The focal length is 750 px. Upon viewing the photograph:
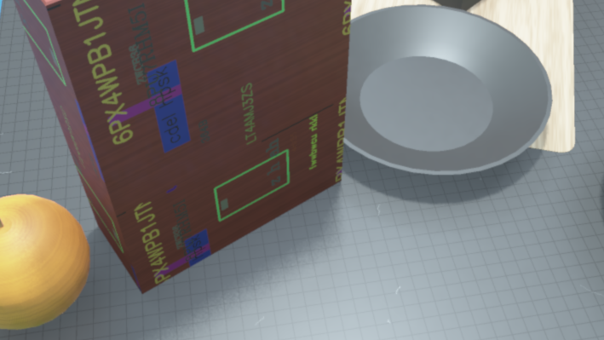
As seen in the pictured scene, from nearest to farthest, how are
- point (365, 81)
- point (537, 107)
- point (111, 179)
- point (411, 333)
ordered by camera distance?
1. point (111, 179)
2. point (411, 333)
3. point (537, 107)
4. point (365, 81)

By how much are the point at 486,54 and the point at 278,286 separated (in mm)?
244

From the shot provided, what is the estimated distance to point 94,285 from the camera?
449 mm

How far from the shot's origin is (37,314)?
0.399 m

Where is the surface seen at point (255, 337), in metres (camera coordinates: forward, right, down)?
(0.427, -0.026, 0.095)

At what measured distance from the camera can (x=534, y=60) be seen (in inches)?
21.12

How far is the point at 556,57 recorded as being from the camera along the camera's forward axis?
22.55 inches

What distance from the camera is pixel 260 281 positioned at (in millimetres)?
450

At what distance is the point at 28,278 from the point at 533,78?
14.06 inches

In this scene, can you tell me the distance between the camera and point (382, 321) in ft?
1.420

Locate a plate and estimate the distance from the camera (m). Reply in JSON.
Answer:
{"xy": [441, 90], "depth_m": 0.545}

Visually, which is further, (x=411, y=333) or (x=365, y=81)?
(x=365, y=81)

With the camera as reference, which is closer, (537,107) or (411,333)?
(411,333)

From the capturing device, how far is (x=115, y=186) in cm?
36.8

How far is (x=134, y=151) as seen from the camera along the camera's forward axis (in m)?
0.359

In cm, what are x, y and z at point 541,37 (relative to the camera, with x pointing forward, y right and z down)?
(58.8, 18.8, -10.5)

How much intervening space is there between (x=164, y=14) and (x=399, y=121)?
0.248 m

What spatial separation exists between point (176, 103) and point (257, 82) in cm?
4.6
